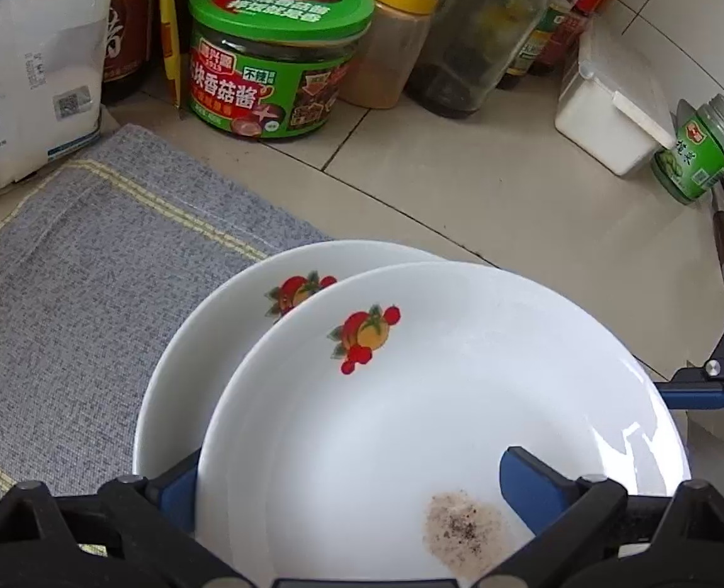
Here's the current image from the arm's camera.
### What's the camera depth reading for the spot at (57, 9)? No need to be exact. Reply in plain English.
Its depth is about 151 mm.

### What's the camera depth reading for the spot at (504, 240)? No need to be exact. Reply in plain English.
Its depth is about 288 mm.

### What's the camera depth reading for the spot at (197, 159)? No need to be exact. Reply in plain English.
Its depth is about 230 mm.

### What's the camera depth reading for the spot at (118, 284)? No need to be exact. Reply in plain English.
Its depth is about 189 mm.

### What's the camera depth reading for the spot at (75, 348)? No need to be exact. Reply in plain English.
Its depth is about 169 mm.

### What's the camera depth reading for the spot at (388, 516)? No need to be exact. Reply in plain English.
Its depth is about 142 mm.

### What is the direct line distance between the spot at (504, 240) and the spot at (118, 284)? No need to be exact. Reply in plain English.
Close to 224 mm.

